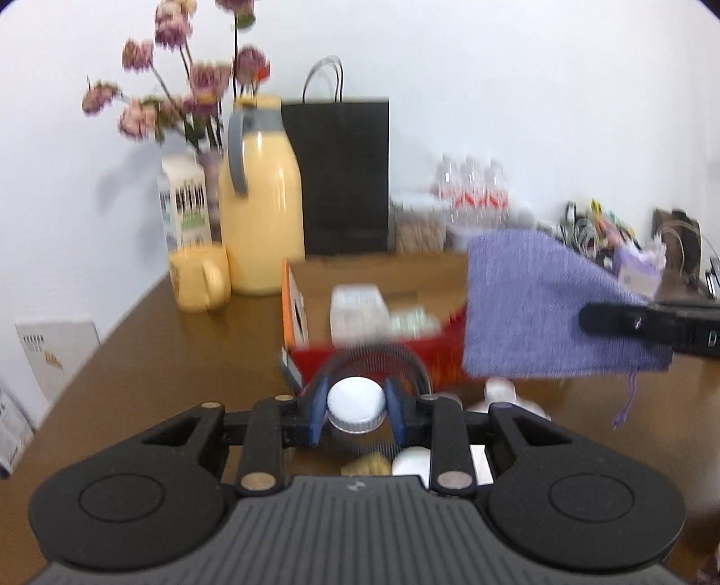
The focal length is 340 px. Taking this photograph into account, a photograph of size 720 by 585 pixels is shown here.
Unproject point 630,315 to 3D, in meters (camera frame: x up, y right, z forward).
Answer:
(-0.008, 0.155, 0.144)

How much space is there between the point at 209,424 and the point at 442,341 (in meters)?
0.216

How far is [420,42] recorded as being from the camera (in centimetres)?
60.5

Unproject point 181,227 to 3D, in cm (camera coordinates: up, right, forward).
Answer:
(13.1, -31.6, 53.5)

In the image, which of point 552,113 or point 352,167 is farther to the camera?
point 552,113

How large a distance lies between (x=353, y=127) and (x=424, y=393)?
52.6cm

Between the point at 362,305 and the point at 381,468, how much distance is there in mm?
201

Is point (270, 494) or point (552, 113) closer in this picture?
point (270, 494)

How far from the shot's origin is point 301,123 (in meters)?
0.573

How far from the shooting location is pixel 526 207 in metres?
0.739

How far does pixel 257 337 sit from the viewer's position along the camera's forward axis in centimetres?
40.0

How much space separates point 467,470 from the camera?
0.063 metres

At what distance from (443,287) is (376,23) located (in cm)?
62.5

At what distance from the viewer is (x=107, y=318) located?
0.762 meters

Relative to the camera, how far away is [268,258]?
51.0 cm

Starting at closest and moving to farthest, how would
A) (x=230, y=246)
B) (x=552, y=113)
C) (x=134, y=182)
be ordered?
(x=230, y=246), (x=134, y=182), (x=552, y=113)

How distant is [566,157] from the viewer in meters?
0.754

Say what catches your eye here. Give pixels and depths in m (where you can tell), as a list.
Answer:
- red cardboard box (448, 353): 0.276 m
- coiled braided cable (405, 360)
- yellow thermos (260, 216): 0.482 m
- white bottle cap (355, 404): 0.134 m
- white cloth (509, 396)
- black paper bag (346, 176): 0.616 m
